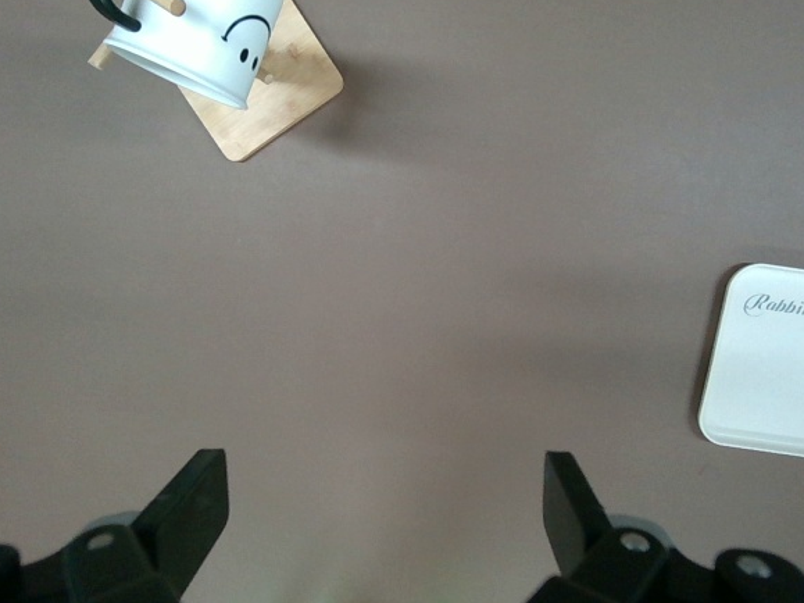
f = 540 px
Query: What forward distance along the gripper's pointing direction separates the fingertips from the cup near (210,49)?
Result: It's 18.4 cm.
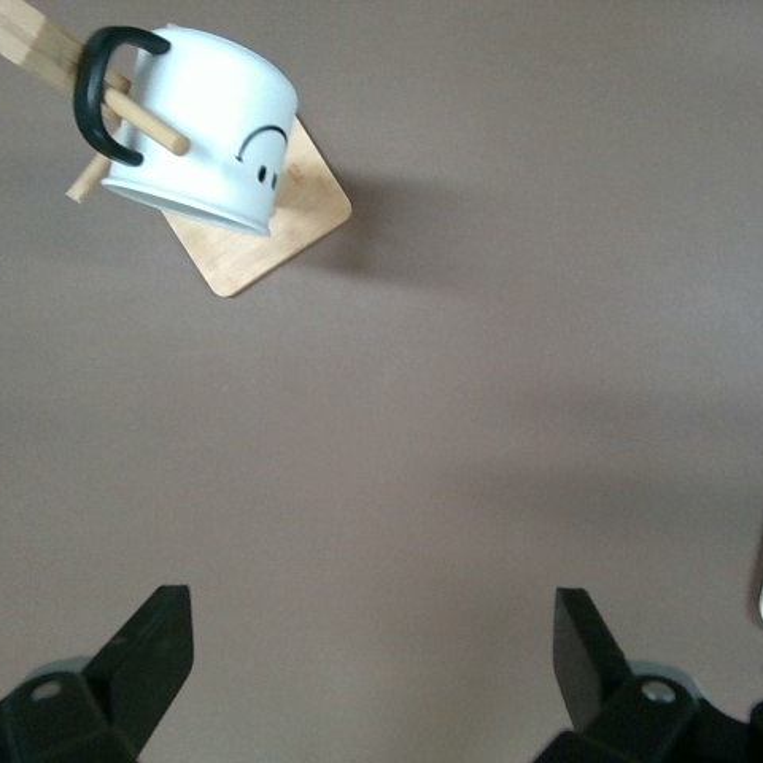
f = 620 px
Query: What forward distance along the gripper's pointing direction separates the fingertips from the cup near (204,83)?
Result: It's 16.5 cm.
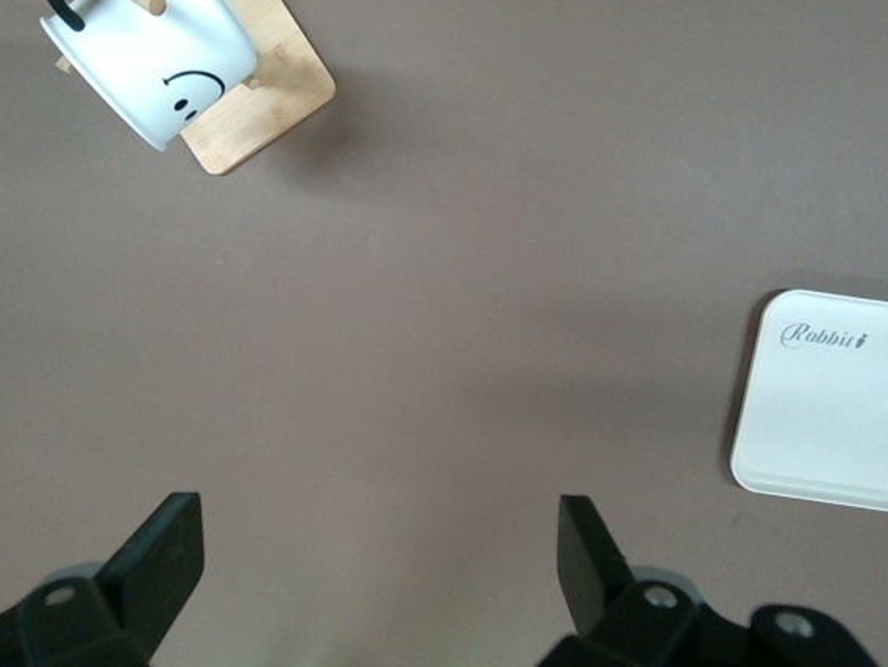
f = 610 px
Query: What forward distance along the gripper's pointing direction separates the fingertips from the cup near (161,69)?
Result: It's 18.7 cm.
